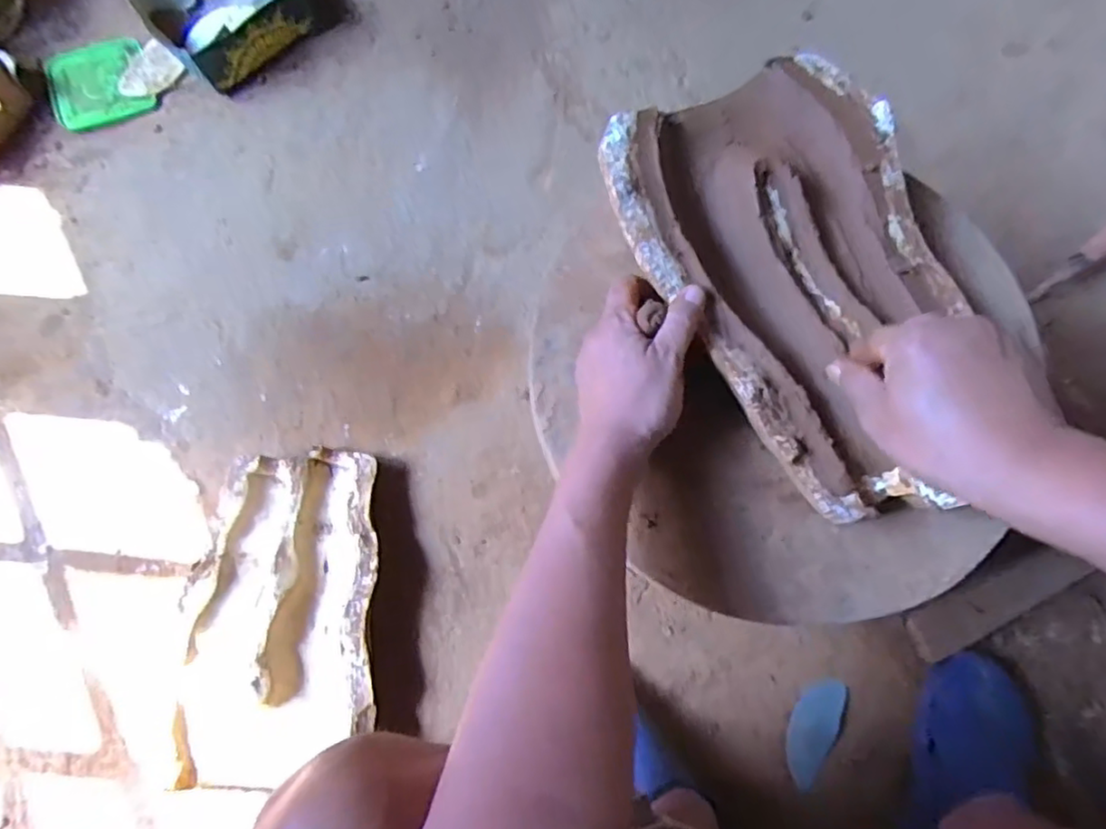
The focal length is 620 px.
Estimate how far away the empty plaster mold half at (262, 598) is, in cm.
69.9
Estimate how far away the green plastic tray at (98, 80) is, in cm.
87.5
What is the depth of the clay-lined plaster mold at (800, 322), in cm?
45.1
